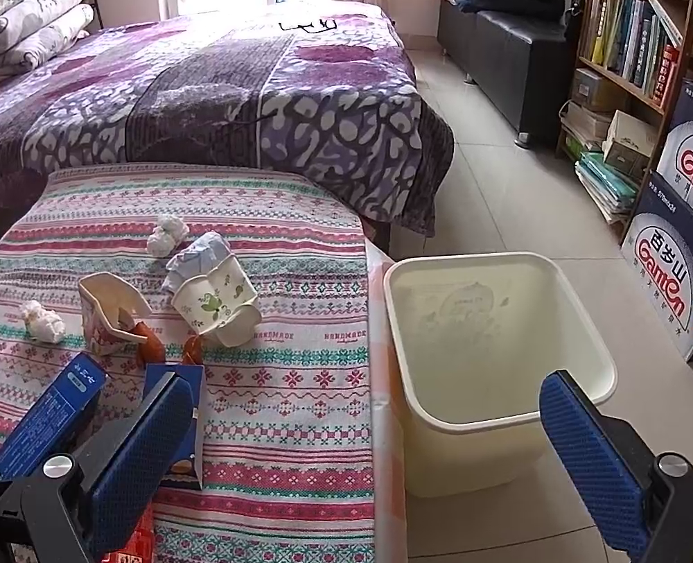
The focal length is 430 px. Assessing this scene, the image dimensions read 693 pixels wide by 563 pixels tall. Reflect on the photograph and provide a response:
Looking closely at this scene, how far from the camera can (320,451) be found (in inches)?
12.73

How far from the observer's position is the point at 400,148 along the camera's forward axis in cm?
66.6

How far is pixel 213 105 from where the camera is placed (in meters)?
0.668

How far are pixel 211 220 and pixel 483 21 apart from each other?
1474 millimetres

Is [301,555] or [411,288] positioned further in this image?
[411,288]

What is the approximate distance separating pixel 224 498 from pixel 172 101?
0.666m

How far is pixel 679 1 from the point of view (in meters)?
0.596

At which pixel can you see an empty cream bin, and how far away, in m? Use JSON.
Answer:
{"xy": [497, 347], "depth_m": 0.580}

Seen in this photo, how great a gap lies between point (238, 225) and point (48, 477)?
0.487 meters

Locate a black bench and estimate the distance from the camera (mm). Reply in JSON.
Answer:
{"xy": [508, 49], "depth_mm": 1205}

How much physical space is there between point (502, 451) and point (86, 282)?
1.417ft

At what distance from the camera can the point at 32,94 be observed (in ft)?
2.966

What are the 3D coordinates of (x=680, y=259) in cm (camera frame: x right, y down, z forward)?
(67.1, -3.5, 66.7)

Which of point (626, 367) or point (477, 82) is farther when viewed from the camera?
point (477, 82)

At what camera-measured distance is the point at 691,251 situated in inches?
24.87

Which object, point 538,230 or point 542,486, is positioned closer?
point 542,486

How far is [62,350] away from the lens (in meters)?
0.388

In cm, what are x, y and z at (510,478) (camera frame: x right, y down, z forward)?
(21.9, 27.3, 50.9)

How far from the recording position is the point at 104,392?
0.356 metres
